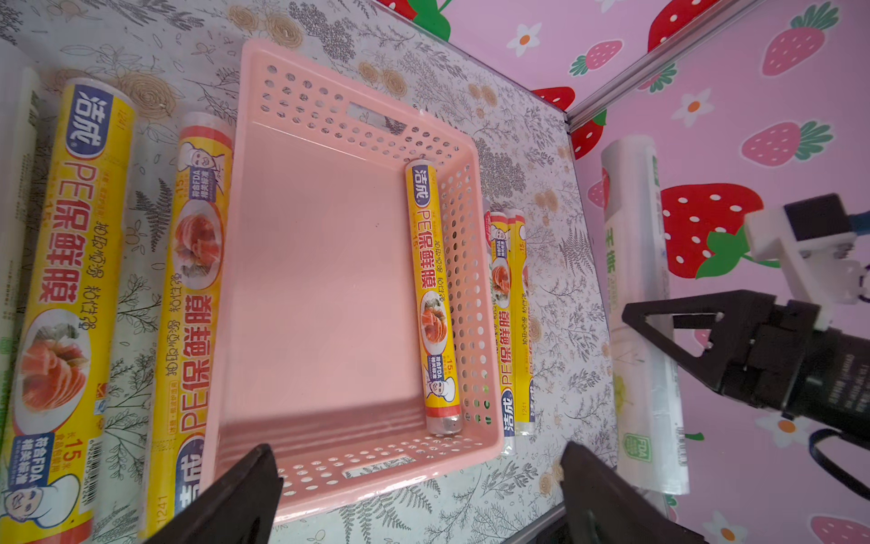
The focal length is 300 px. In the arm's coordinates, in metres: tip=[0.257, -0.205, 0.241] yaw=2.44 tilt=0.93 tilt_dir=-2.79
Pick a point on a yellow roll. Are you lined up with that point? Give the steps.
Yellow roll: pixel (431, 301)
Going straight down, the gripper lands at: (287, 407)
Error right in the picture ≈ 0.134 m
Error up in the picture ≈ 0.103 m
Picture right, in the arm's axes = (cos(yaw), sin(yaw)) = (cos(2.44), sin(2.44)) = (-0.764, 0.645)
Picture up, in the arm's axes = (-sin(yaw), cos(yaw)) = (-0.645, -0.764)
Move = error right * picture right + error up * picture up = 0.134 * (-0.764, 0.645) + 0.103 * (-0.645, -0.764) = (-0.169, 0.008) m
New position = tip + move = (0.257, -0.205) + (-0.169, 0.008) = (0.088, -0.197) m
Distance to move = sqrt((-0.169)^2 + 0.008^2) = 0.169 m
Lined up (within 0.02 m)? 0.169 >= 0.02, so no
